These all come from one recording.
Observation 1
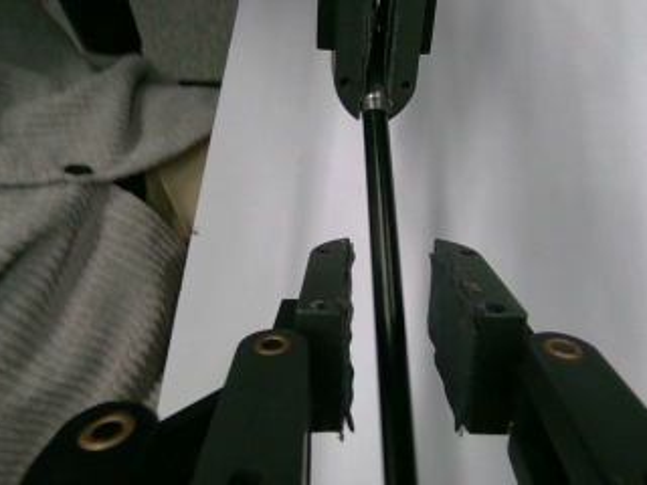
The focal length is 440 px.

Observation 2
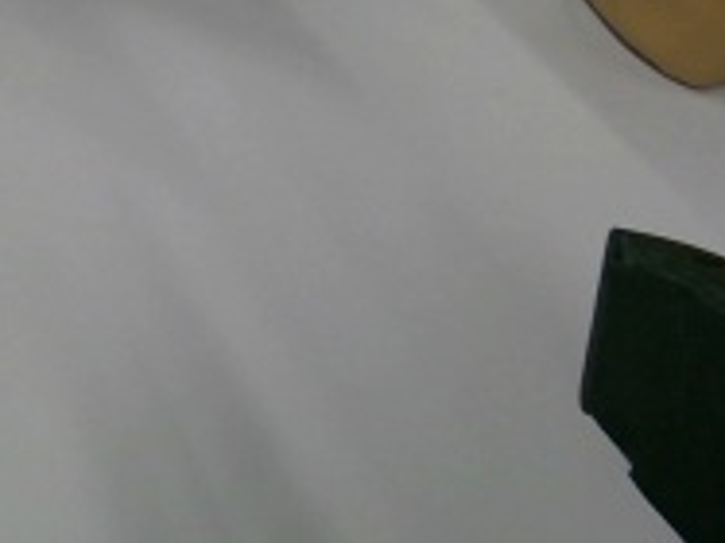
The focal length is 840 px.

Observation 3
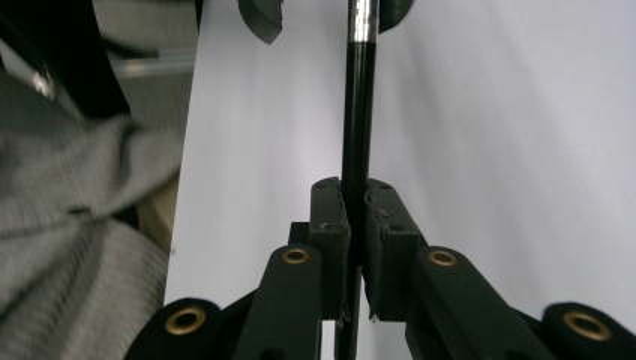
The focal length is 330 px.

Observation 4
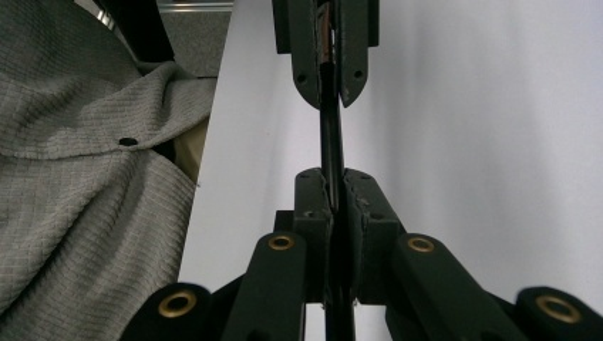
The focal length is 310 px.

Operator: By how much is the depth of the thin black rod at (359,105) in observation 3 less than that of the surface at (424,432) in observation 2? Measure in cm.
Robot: 12 centimetres
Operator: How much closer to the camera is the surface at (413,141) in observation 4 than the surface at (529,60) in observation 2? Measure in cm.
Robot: 7 centimetres
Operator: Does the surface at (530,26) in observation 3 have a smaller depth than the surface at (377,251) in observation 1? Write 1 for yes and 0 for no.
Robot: 0
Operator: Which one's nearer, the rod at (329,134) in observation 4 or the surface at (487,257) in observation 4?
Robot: The rod at (329,134) in observation 4
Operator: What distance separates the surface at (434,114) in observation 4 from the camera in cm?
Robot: 21 centimetres
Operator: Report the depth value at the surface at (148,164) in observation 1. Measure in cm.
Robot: 28 centimetres
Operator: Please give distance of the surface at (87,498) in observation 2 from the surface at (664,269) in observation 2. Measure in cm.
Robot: 14 centimetres
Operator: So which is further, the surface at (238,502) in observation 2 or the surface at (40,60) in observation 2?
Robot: The surface at (40,60) in observation 2
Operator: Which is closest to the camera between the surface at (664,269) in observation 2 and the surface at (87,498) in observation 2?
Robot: The surface at (664,269) in observation 2
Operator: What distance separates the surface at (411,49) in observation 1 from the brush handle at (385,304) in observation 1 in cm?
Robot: 6 centimetres
